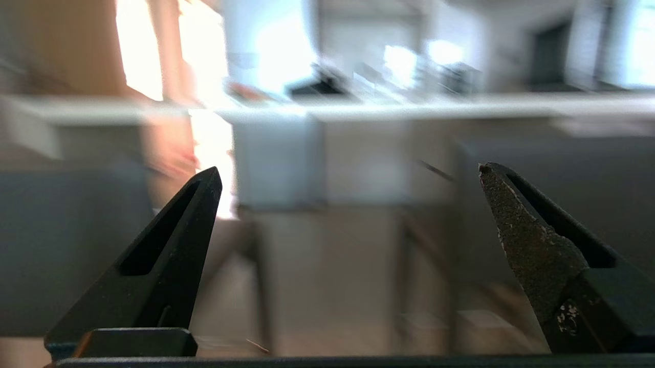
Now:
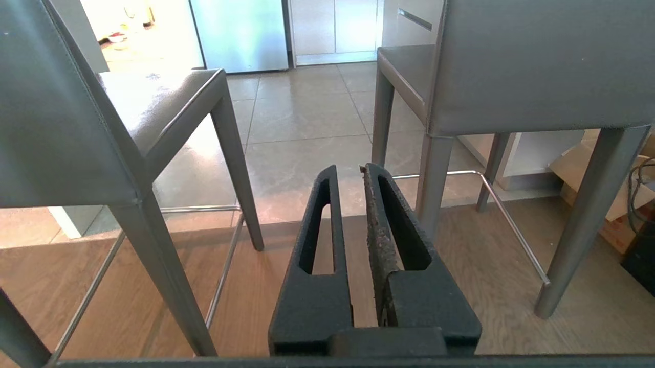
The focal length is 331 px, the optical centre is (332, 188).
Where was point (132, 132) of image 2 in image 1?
hidden
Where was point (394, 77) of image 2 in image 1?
[417, 233]
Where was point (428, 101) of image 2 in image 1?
[446, 262]
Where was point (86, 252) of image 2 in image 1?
out of view
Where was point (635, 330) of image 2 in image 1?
out of view
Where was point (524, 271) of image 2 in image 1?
out of view
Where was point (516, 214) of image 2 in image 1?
out of view
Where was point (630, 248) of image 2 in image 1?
out of view
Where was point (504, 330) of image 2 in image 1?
out of view
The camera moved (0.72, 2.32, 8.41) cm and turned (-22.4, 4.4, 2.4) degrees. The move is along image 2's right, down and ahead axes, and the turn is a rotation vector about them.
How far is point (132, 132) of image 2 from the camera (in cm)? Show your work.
In image 1: hidden, so can't triangulate
Depth ≈ 47.5 cm
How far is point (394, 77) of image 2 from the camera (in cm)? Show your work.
In image 1: (417, 233)
Lens distortion: small
Corrected for the turn = (417, 233) rotated by (22.4, -4.4, -2.4) degrees = (391, 99)
Disparity in y = 99 − 77 = 22 px
Pixels from centre = 99 − 188 = -89 px
Depth = (focal length × move down − pixels from centre × move ahead) / disparity = (331 × 2.32 − (-89) × 8.41) / 22 = (767.92 − (-748.49)) / 22 = 1516.41 / 22 = 68.9 cm
